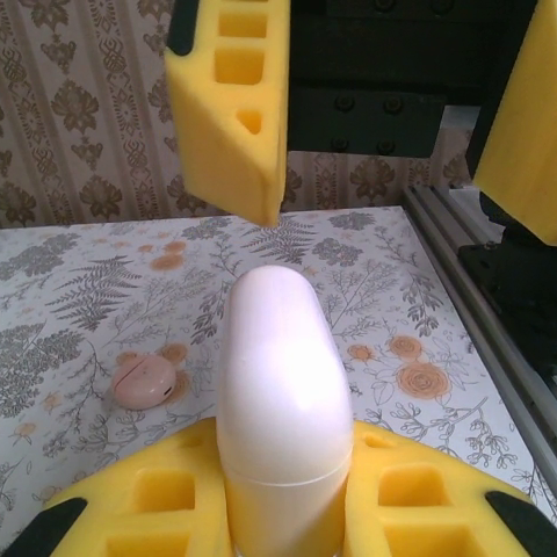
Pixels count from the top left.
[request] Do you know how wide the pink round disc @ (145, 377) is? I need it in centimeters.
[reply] It measures about 4.7 cm.
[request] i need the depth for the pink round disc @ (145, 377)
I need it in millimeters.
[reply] 347 mm.
